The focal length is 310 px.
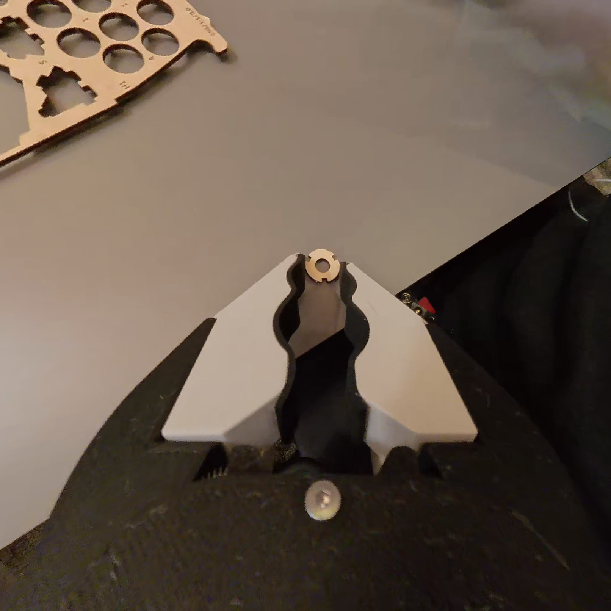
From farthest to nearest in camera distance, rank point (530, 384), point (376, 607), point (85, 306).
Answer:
point (530, 384), point (85, 306), point (376, 607)

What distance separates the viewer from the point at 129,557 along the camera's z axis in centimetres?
4.8

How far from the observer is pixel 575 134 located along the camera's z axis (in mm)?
215

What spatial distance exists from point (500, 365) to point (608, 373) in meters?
0.05

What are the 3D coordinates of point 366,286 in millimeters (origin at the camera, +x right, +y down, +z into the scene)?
(23, -8, 111)

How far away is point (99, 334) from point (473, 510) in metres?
0.14

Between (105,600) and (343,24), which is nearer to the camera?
(105,600)

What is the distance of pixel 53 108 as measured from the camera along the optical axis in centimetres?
14.6

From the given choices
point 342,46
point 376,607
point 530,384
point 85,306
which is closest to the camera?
point 376,607

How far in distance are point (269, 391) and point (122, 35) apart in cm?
20.1

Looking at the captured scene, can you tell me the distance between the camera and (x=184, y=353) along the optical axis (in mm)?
87

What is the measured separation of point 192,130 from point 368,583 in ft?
0.60

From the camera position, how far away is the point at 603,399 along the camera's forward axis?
0.13m

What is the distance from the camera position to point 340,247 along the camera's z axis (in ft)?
0.52

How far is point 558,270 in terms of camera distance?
0.561 feet

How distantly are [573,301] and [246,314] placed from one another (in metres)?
0.17

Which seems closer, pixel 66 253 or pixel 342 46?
pixel 66 253

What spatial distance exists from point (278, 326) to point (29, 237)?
0.12 metres

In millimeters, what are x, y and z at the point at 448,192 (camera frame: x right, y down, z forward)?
(90, -71, 180)

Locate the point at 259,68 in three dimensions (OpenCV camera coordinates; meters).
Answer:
(-0.026, -0.137, 0.172)

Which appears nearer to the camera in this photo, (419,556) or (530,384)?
(419,556)

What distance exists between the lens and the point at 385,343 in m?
0.09

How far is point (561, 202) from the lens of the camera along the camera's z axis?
202mm
